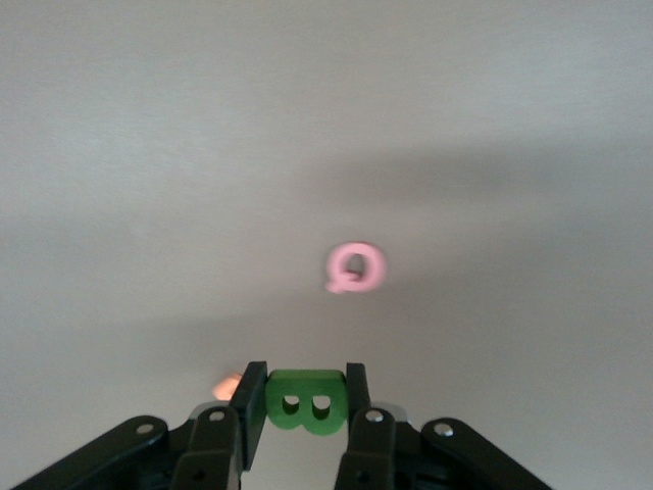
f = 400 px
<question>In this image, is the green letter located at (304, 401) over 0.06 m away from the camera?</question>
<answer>Yes.</answer>
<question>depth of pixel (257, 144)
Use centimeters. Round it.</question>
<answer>About 24 cm from the camera.</answer>
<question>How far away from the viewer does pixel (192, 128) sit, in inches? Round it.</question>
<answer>Pixel (192, 128) sits about 9 in away.</answer>
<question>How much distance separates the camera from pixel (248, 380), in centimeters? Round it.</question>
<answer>The camera is 14 cm from pixel (248, 380).</answer>
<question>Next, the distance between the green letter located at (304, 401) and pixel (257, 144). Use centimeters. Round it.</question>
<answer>15 cm</answer>
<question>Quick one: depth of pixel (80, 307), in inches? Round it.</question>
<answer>Looks like 10 in.</answer>
